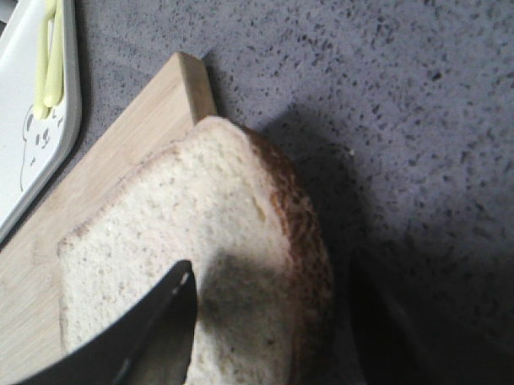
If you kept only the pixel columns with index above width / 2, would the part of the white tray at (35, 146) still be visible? No
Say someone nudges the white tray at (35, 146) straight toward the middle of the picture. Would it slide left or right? Right
